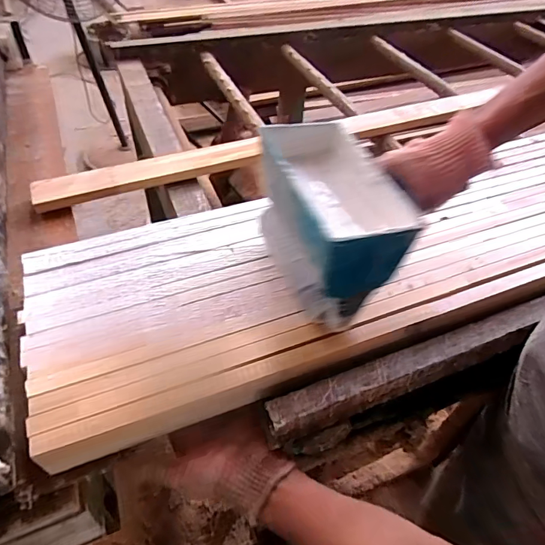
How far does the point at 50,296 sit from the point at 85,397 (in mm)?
142

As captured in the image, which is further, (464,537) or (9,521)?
(464,537)

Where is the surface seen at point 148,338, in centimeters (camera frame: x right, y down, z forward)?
(-13.2, 7.0, 45.7)

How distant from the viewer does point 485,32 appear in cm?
153.3

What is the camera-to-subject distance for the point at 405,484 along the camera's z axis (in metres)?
1.06

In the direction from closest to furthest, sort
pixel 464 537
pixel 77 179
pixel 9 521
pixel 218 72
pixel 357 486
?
pixel 9 521 → pixel 464 537 → pixel 77 179 → pixel 357 486 → pixel 218 72

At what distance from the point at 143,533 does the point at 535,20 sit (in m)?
2.14

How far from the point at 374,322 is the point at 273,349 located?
12.0 cm

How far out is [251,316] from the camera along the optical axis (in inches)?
18.91

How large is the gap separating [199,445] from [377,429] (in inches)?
10.35

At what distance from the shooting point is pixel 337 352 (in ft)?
1.51

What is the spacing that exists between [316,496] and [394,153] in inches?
13.87

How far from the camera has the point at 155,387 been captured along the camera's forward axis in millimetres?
421

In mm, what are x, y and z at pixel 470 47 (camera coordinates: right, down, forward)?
(716, -815, 1492)

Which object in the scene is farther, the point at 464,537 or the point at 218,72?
the point at 218,72

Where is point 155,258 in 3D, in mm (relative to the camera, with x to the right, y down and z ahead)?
(-147, -18, 535)

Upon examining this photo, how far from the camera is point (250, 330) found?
0.47m

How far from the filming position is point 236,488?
418mm

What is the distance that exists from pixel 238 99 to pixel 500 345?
2.484 ft

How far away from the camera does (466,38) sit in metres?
1.49

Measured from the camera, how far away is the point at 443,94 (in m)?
1.08

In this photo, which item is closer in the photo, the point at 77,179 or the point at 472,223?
the point at 472,223

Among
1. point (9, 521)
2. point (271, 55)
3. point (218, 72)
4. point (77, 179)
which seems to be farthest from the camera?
point (271, 55)
